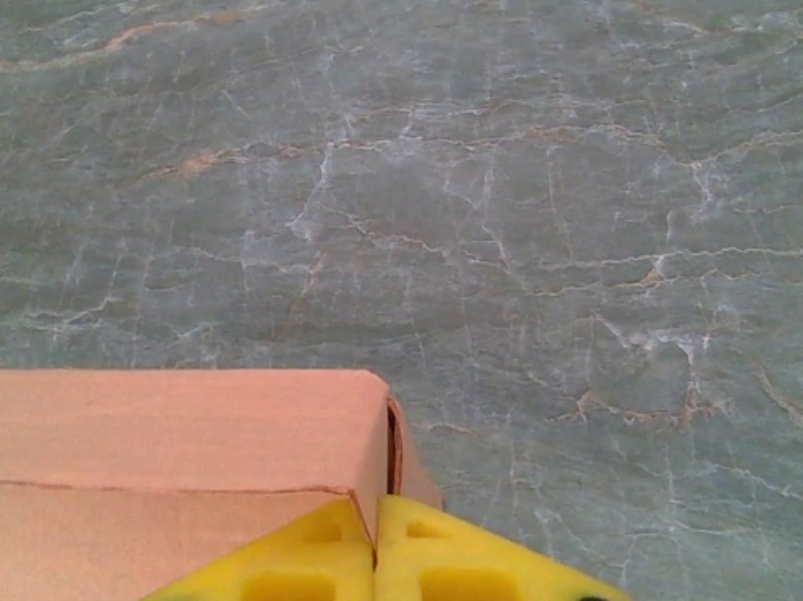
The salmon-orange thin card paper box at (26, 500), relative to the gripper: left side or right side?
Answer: left
